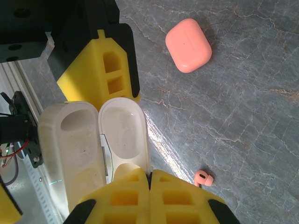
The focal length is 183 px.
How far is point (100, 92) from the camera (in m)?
0.09
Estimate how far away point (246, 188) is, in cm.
20.1
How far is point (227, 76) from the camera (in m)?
0.21
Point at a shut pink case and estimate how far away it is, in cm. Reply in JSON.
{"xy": [188, 46], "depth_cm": 20.9}
